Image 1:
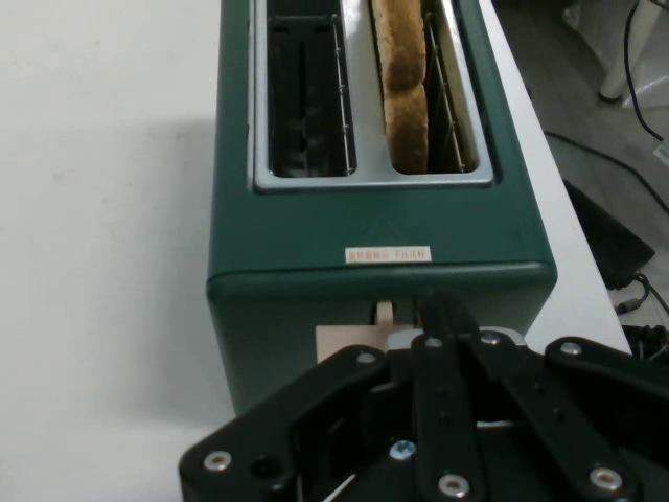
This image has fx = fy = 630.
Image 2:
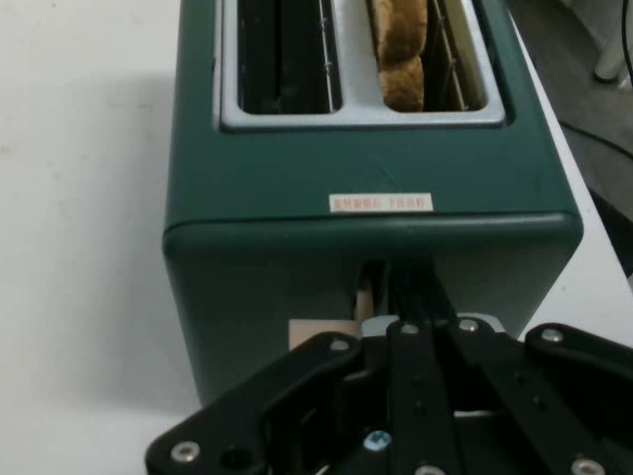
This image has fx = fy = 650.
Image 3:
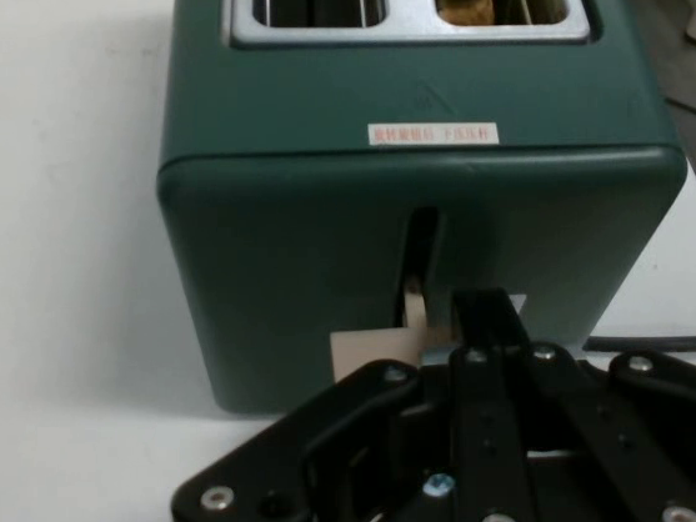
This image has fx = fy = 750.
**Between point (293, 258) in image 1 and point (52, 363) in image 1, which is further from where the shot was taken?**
Point (52, 363) in image 1.

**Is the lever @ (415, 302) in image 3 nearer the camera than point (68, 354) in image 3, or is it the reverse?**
The lever @ (415, 302) in image 3.

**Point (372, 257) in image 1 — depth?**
About 0.227 metres.

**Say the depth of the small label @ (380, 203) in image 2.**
About 0.197 metres.

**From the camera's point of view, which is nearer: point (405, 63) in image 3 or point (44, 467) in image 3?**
Point (405, 63) in image 3.

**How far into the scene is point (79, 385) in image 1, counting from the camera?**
About 0.360 metres.

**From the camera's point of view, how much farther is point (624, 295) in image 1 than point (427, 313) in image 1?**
About 0.875 metres.

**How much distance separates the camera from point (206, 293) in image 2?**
About 0.210 metres.

